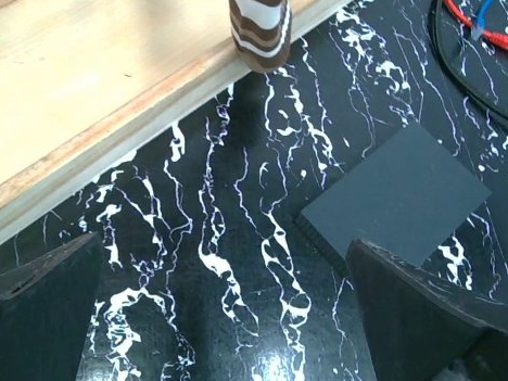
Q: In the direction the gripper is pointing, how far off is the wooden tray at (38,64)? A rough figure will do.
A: Roughly 28 centimetres ahead of the tips.
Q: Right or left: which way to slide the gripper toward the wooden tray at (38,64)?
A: left
